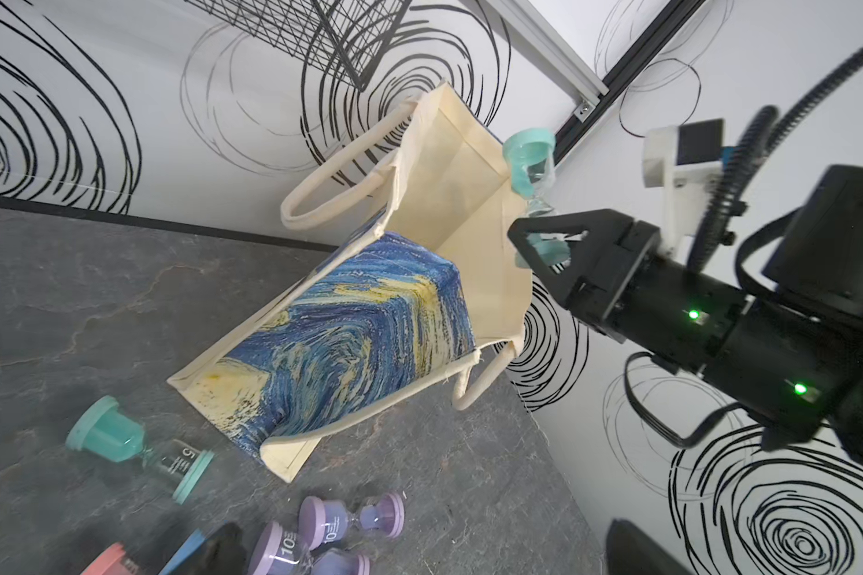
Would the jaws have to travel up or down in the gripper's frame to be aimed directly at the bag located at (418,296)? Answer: down
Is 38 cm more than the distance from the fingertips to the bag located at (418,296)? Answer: yes
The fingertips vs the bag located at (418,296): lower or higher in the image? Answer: lower
